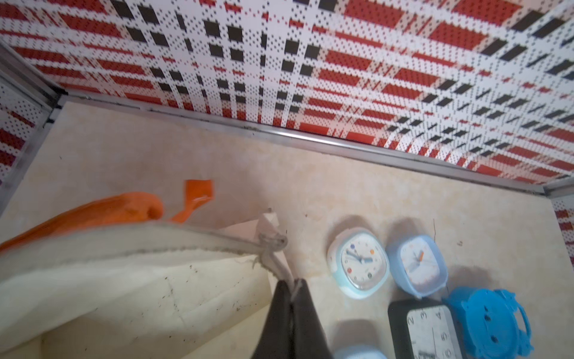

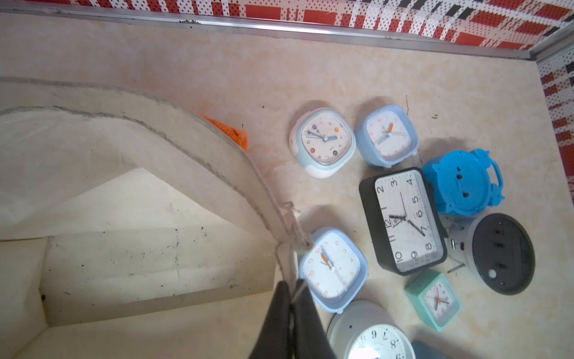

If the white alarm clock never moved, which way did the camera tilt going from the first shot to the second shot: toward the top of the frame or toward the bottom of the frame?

Toward the bottom of the frame.

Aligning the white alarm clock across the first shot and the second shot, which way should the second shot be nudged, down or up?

Down.

